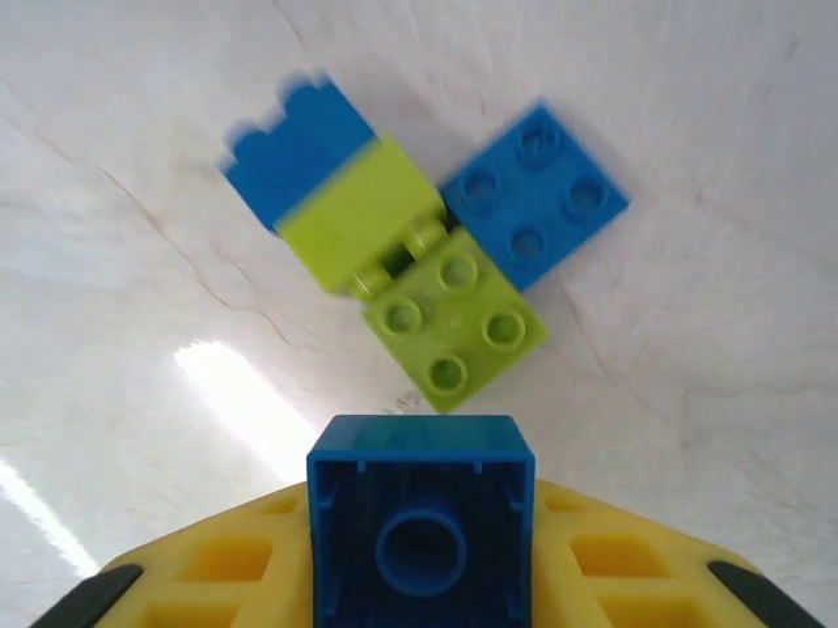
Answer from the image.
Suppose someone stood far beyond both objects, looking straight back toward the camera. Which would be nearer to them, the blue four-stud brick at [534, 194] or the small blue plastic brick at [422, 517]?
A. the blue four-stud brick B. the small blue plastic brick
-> A.
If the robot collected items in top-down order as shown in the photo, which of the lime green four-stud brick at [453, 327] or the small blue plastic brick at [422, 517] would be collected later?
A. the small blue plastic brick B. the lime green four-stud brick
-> A.
